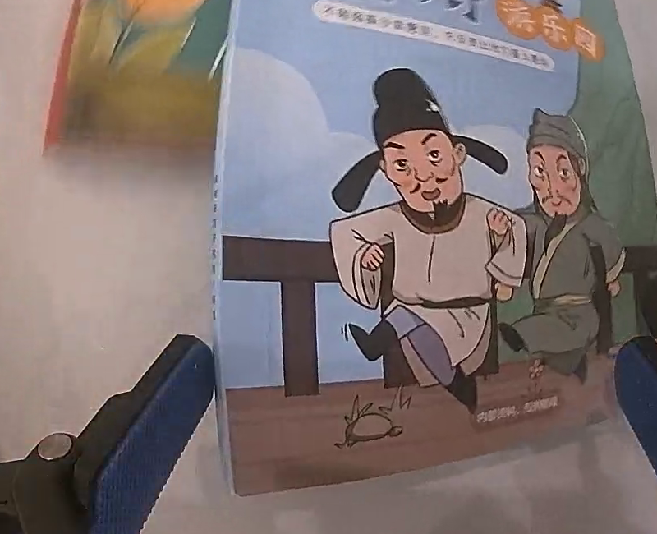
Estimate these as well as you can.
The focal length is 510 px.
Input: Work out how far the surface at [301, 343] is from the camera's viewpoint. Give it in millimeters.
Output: 122
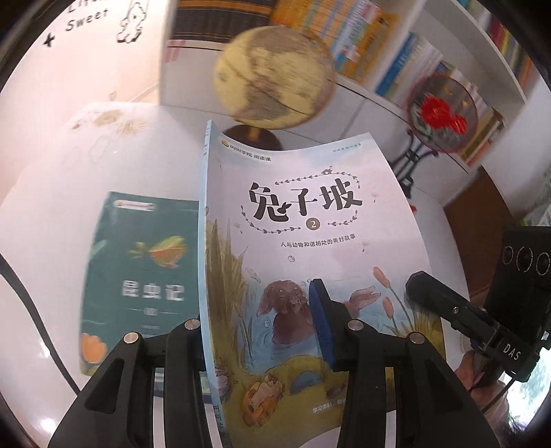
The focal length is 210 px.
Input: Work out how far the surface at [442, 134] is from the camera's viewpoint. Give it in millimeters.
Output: 341
